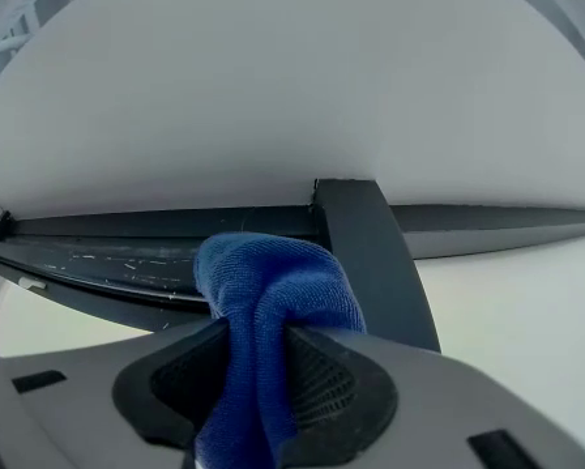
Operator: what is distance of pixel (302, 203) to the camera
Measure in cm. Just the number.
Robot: 28.2
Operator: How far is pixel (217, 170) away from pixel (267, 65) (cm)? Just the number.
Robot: 13.4
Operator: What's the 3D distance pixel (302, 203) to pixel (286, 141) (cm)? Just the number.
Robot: 9.9
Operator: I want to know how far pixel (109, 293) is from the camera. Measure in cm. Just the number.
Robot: 17.1
